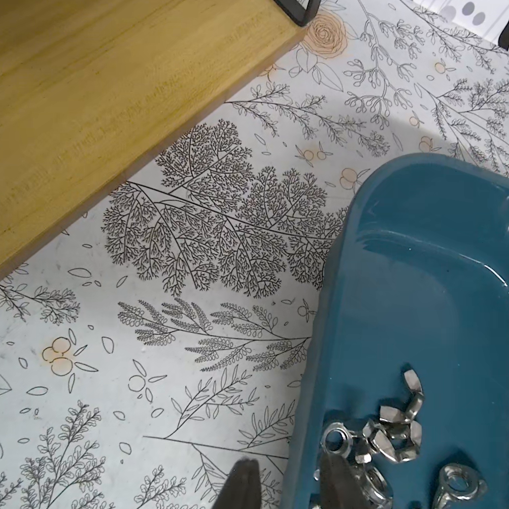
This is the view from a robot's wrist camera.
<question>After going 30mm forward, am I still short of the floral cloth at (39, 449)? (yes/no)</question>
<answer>yes</answer>
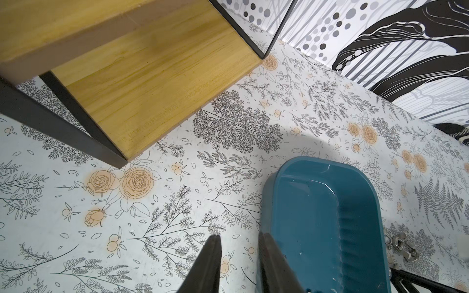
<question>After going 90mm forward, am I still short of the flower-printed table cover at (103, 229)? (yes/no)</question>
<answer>no</answer>
